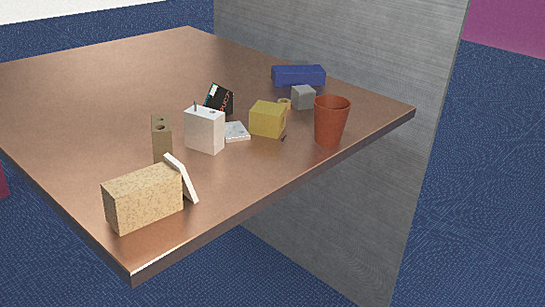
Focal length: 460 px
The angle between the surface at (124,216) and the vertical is 0°.
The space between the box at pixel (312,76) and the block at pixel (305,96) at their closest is 9.2 cm.
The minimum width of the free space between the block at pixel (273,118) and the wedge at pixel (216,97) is 6.6 cm.
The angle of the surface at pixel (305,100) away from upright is 0°.
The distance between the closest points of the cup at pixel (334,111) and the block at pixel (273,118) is 6.5 cm.
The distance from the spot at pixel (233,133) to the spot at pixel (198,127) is 9.7 cm.
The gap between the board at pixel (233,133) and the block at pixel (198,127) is 1.6 cm.
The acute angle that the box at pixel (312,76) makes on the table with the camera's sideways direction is 11°.
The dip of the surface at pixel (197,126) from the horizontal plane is 90°.
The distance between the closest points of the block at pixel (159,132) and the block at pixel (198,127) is 2.6 cm.
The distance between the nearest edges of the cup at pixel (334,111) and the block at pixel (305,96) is 12.0 cm.
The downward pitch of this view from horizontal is 31°.
